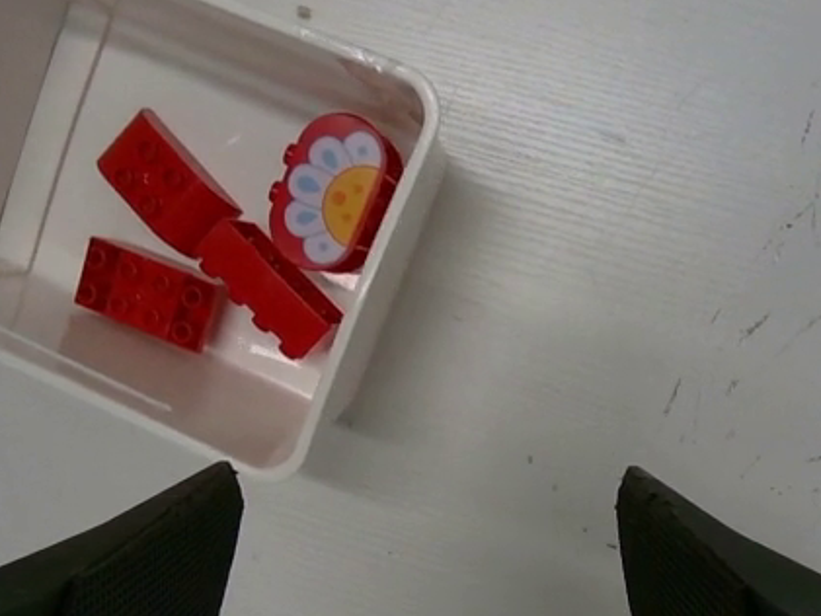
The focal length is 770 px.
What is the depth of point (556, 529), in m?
0.335
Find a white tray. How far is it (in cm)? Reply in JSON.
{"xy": [57, 36], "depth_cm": 34.0}
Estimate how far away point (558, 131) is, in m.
0.317
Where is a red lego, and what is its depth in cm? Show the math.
Pixel: (149, 166)
Opposite edges: (136, 211), (194, 159)
Size in pixels = √((194 − 136)² + (211 − 159)²) = 78 px
Actual size ≈ 3.4 cm
Distance = focal length × actual size / size in pixels = 770 × 3.4 / 78 = 33.6 cm
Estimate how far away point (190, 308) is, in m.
0.331
